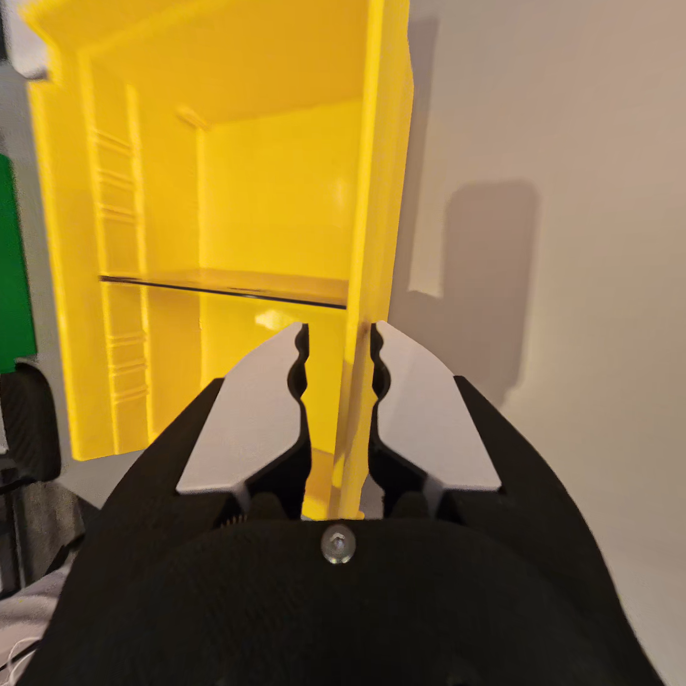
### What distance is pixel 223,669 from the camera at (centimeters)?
Close to 3.8 centimeters.

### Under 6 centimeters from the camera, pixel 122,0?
Nope

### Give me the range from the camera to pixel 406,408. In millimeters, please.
Depth: 83 millimeters.

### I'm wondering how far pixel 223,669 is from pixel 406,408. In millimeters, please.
About 61 millimeters apart.

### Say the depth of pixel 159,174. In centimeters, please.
Around 22.2 centimeters.

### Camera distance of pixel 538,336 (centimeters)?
It's roughly 17.2 centimeters from the lens.

